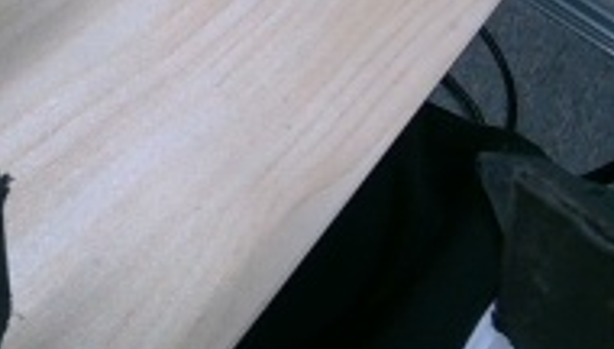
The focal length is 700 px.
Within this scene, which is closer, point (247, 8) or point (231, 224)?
point (231, 224)

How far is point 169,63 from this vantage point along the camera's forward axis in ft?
0.491

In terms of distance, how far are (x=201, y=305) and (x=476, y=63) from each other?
1121mm

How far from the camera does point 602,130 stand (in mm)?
1181

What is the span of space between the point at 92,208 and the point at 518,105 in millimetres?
1097

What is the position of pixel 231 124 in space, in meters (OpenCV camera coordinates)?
(-0.016, -0.011, 0.148)

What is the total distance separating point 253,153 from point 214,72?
2.1cm

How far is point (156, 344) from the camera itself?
0.120 metres

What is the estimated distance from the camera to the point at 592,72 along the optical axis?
4.089 ft

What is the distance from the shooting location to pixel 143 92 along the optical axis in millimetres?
144

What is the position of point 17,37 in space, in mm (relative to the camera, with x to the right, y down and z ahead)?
(-61, -29, 140)

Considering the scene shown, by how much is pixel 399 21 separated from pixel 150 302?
0.096 meters

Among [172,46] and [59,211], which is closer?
[59,211]

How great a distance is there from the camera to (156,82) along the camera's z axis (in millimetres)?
147

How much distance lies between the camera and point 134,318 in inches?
4.77

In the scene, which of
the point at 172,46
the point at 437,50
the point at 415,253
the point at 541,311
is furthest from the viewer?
the point at 415,253

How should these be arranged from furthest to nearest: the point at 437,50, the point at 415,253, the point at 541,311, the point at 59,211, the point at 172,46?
the point at 415,253
the point at 437,50
the point at 172,46
the point at 59,211
the point at 541,311

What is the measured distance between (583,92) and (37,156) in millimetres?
1199

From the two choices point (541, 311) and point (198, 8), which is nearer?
point (541, 311)

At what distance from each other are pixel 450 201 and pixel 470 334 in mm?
51

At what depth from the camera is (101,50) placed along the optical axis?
0.478ft

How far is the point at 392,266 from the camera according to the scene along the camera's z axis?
0.237m

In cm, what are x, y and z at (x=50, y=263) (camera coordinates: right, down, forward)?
(-4.6, 1.6, 12.0)
